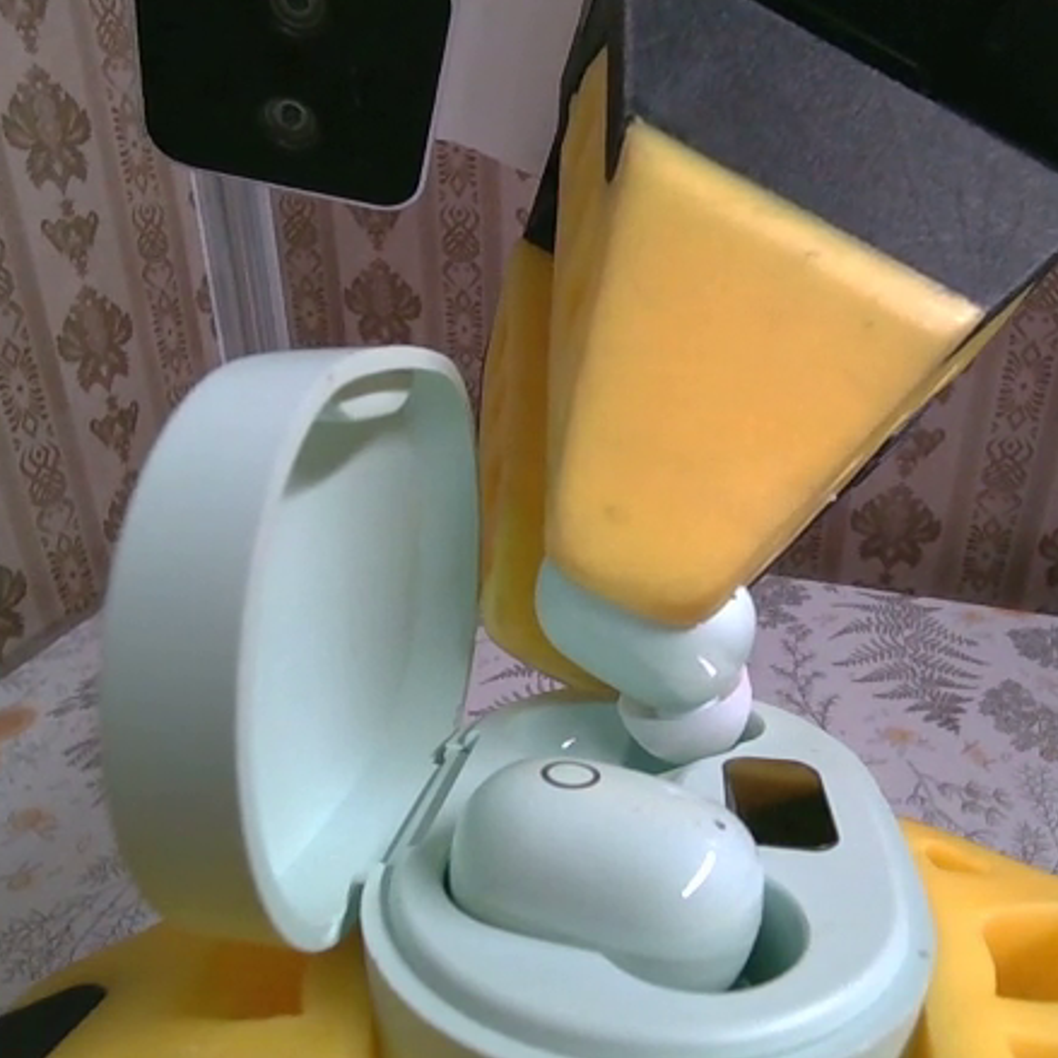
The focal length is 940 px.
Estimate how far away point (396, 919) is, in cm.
6.0
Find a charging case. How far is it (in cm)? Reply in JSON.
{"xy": [295, 767], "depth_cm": 7.0}
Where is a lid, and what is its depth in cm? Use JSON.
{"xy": [290, 606], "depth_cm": 7.0}
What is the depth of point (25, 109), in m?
0.570
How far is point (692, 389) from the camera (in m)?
0.077
